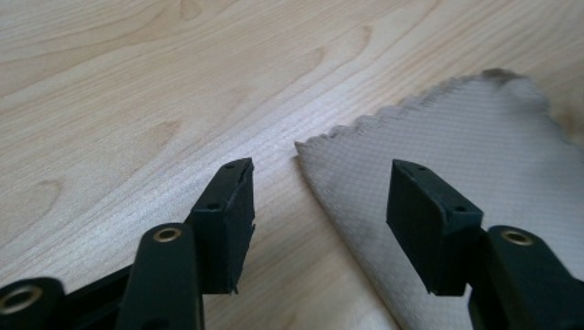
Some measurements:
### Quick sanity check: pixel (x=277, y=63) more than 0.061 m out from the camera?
Yes.

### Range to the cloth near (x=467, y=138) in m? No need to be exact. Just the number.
0.15

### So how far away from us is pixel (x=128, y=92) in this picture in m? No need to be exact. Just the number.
0.14

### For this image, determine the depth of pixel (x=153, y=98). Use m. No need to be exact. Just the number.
0.14

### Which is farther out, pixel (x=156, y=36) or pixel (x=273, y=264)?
pixel (x=156, y=36)

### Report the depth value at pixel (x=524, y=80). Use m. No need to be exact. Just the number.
0.17

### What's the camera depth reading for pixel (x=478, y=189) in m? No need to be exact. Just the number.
0.14

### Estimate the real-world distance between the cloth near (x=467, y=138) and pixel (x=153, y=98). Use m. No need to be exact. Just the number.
0.15

